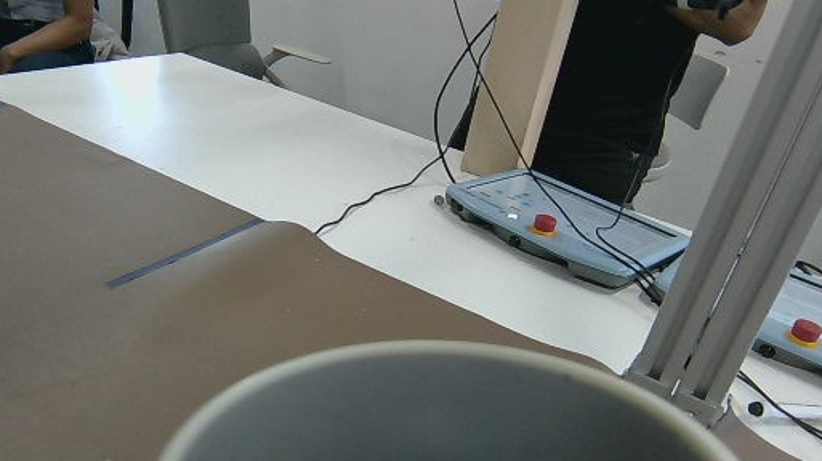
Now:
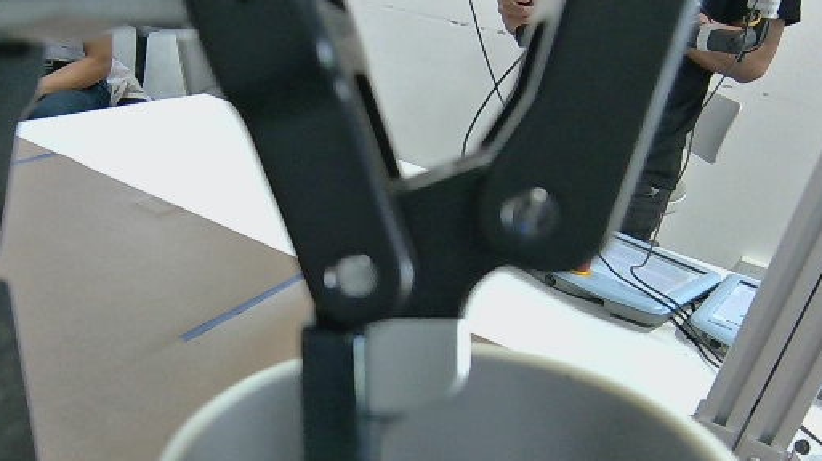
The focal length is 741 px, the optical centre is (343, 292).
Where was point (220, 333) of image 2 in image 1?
[148, 282]
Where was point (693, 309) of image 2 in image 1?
[659, 272]
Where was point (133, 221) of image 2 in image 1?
[75, 171]
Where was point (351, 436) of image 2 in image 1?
moved
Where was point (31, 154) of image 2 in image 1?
out of view
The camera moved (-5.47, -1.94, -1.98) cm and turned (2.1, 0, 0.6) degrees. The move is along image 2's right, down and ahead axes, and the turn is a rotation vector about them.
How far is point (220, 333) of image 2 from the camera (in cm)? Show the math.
Match in image 1: (148, 282)
Lens distortion: small
Corrected for the turn = (148, 282) rotated by (-2.1, 0, -0.6) degrees = (148, 311)
Disparity in x = 148 - 220 = -72 px
Pixels from centre = 148 - 343 = -195 px
Depth = (focal length * move right - pixels from centre * move ahead) / disparity = (741 * (-5.47) - (-195) * (-1.98)) / (-72) = (-4053.27 - 386.1) / (-72) = -4439.37 / (-72) = 61.7 cm
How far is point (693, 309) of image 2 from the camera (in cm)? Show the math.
Match in image 1: (659, 272)
Lens distortion: small
Corrected for the turn = (659, 272) rotated by (-2.1, 0, -0.6) degrees = (659, 296)
Disparity in x = 659 - 693 = -34 px
Pixels from centre = 659 - 343 = 316 px
Depth = (focal length * move right - pixels from centre * move ahead) / disparity = (741 * (-5.47) - 316 * (-1.98)) / (-34) = (-4053.27 - (-625.68)) / (-34) = -3427.59 / (-34) = 100.8 cm
